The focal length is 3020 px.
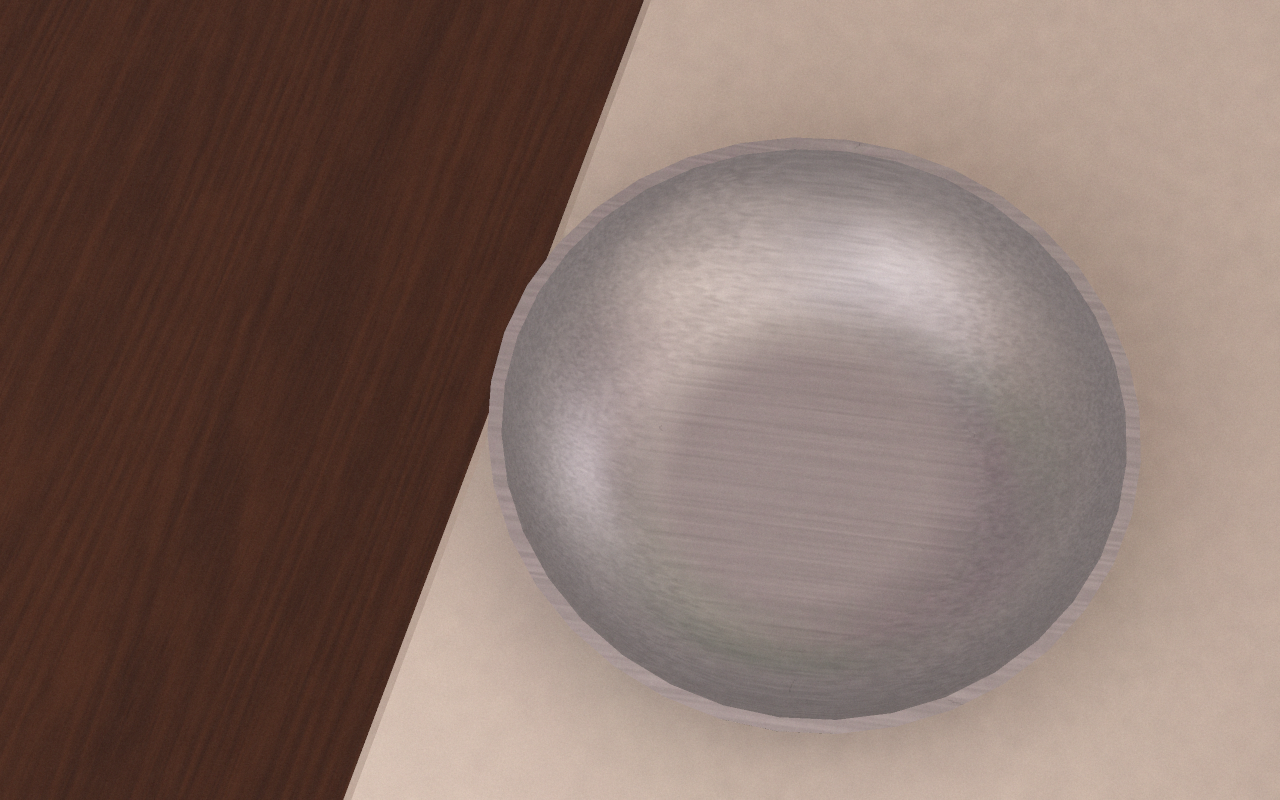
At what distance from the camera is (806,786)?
645 millimetres

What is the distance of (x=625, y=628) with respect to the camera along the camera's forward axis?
64.1 cm

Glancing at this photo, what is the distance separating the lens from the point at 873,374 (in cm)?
68.1

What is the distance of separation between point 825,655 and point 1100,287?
0.374 ft

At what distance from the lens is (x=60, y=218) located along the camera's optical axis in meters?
1.458

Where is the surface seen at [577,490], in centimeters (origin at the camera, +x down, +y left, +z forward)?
(2.0, 1.4, 66.0)

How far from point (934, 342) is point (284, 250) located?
80.9 centimetres

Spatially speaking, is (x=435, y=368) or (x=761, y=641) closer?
(x=761, y=641)

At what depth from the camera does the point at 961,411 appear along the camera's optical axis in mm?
677

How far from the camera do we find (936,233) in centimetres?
67.7

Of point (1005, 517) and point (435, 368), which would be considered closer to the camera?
point (1005, 517)

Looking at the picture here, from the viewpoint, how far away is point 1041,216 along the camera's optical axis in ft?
2.307

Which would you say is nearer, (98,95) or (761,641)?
(761,641)

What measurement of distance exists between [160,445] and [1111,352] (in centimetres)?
82.6

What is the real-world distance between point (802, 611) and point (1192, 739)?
88mm

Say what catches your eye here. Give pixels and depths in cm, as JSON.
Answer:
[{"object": "bowl", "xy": [814, 435], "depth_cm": 67.5}]

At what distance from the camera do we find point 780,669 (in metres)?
0.646

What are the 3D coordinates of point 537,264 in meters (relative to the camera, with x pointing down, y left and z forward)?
(-0.065, 0.049, 1.450)
